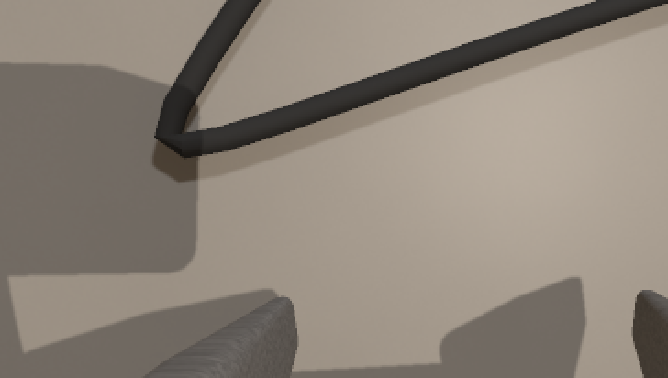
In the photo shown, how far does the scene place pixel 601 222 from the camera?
139mm

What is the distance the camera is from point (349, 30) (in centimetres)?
13.8

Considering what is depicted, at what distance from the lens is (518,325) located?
140 mm

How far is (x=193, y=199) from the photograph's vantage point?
14.0 centimetres

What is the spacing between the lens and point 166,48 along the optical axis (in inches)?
5.47

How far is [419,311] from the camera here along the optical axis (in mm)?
141

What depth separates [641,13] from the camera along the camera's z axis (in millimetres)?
137
